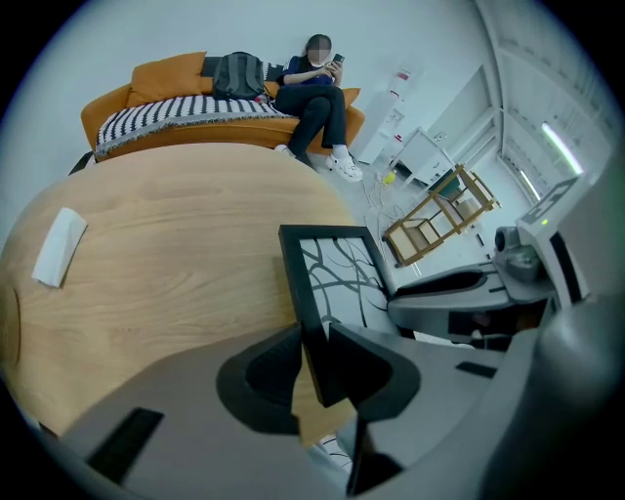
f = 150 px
[INFO] the spot at (245,135) depth from viewpoint (inches): 25.7
[INFO] viewer distance to the spot at (228,301) (inches): 5.2
[INFO] depth order the spot at (186,234) vs the spot at (428,169) - farther: spot at (428,169)
[INFO] the spot at (380,229) distance to camera (inches): 42.4
[INFO] the spot at (209,226) distance to camera (inches): 6.2
[INFO] the spot at (416,172) distance from viewpoint (inches): 72.0
